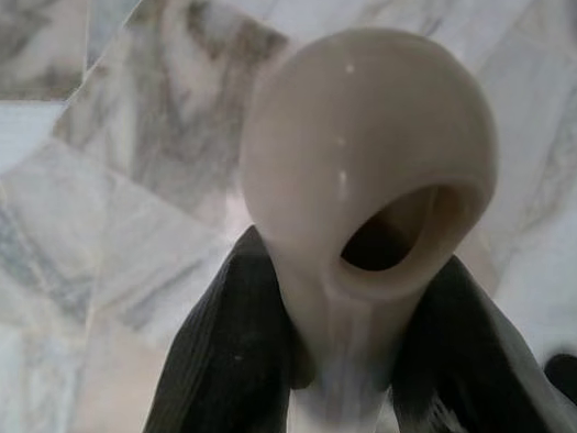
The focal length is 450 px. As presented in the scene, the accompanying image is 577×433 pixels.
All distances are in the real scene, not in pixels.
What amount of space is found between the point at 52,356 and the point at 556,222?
0.801m

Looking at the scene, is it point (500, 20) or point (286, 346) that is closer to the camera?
point (286, 346)

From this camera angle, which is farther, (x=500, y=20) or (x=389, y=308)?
(x=500, y=20)

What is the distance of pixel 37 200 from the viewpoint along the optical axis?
2.461 ft

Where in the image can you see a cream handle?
[364, 168]

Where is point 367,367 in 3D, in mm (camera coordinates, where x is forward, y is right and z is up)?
(73, 13, -24)

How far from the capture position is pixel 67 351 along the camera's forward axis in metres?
0.724

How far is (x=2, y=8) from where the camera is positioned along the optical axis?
835 mm

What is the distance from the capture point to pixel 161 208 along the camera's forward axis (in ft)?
2.363

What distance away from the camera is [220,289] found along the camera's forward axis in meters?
0.065

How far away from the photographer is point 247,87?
28.27 inches

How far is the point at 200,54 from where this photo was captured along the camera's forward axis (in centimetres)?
73.3

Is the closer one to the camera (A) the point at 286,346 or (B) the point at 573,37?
(A) the point at 286,346

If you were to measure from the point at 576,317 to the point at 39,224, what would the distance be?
841mm

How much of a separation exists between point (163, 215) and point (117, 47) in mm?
305

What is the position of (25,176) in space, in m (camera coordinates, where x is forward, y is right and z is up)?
(0.760, -0.439, 0.067)

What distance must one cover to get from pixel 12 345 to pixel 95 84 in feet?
1.474

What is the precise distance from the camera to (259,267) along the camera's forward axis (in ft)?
0.218
